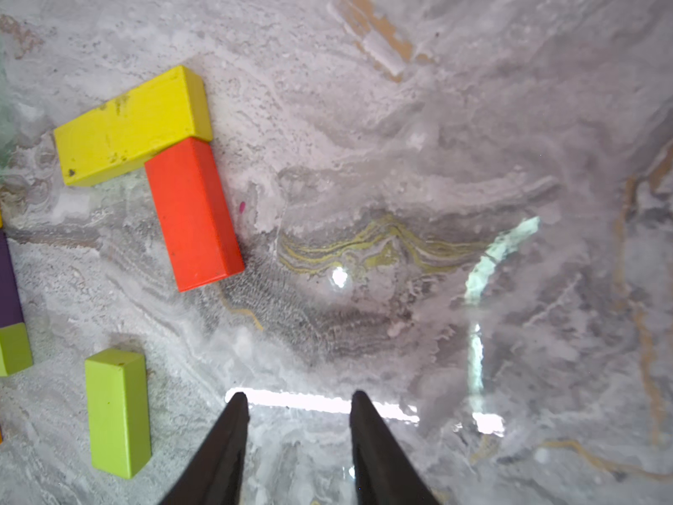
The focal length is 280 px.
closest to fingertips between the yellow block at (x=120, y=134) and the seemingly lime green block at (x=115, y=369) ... The seemingly lime green block.
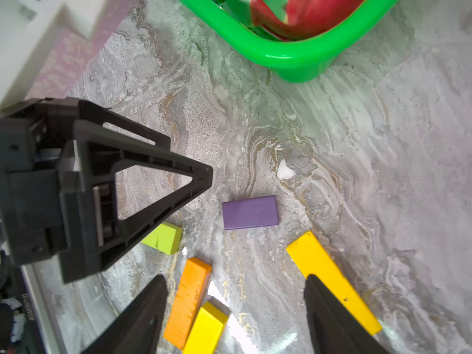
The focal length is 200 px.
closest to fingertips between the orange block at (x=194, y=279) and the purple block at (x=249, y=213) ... The purple block.
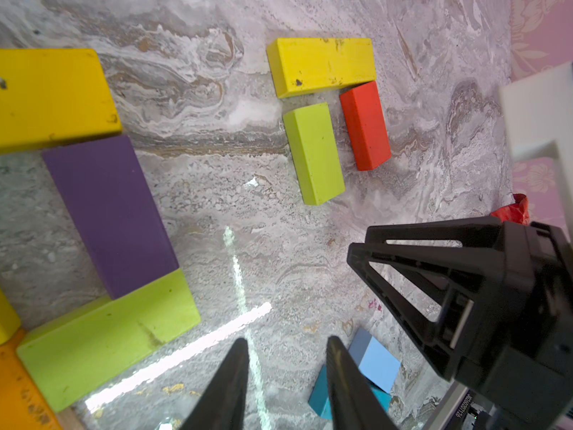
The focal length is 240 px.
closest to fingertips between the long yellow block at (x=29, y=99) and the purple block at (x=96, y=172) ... The purple block.
